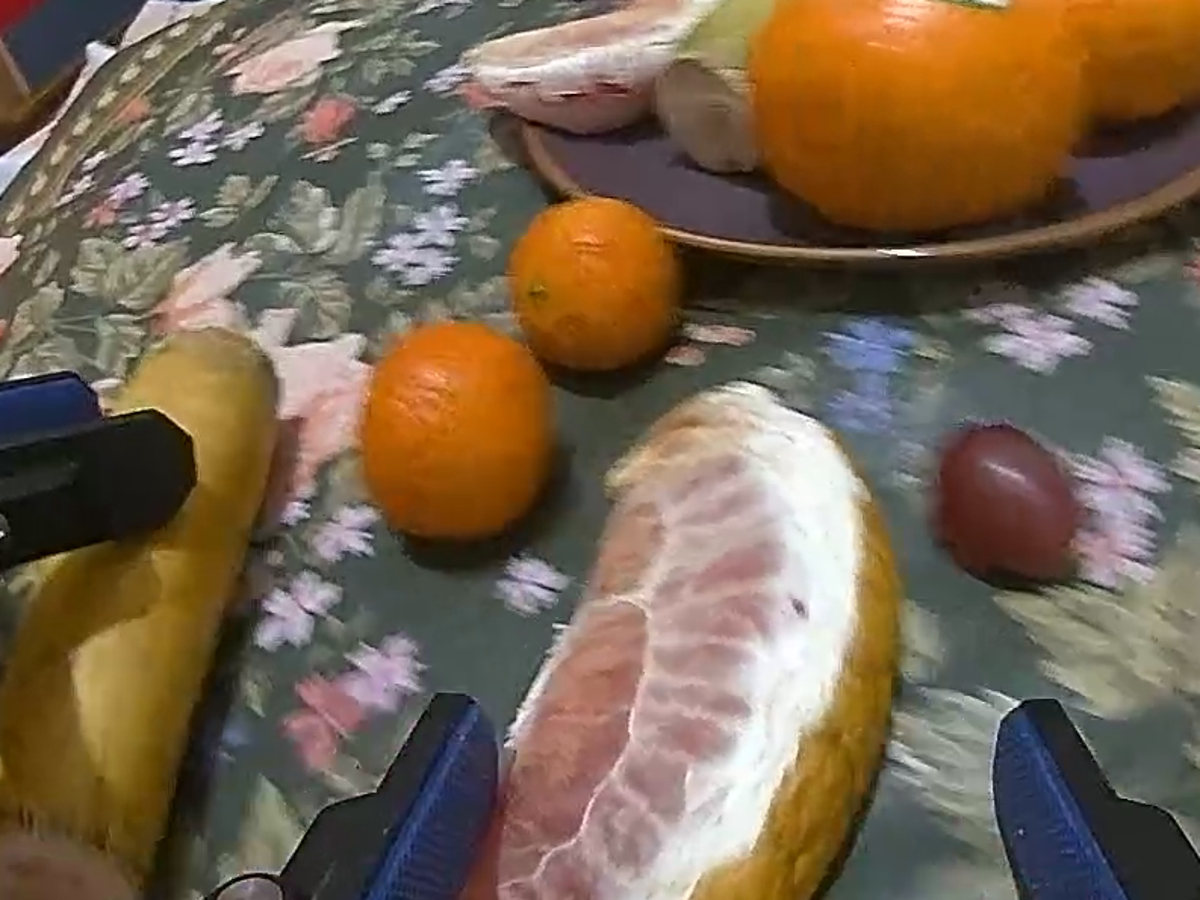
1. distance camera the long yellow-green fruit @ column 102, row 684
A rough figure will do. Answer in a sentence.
Measured from the camera, the long yellow-green fruit @ column 102, row 684 is 113 millimeters away.
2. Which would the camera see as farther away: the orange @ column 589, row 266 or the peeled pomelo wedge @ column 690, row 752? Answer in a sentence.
Comparing the orange @ column 589, row 266 with the peeled pomelo wedge @ column 690, row 752, the object at greater depth is the orange.
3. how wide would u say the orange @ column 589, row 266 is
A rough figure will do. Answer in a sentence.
The real-world width of the orange @ column 589, row 266 is close to 32 millimeters.
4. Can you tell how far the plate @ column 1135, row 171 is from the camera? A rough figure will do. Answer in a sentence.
The distance from the camera to the plate @ column 1135, row 171 is 179 millimeters.
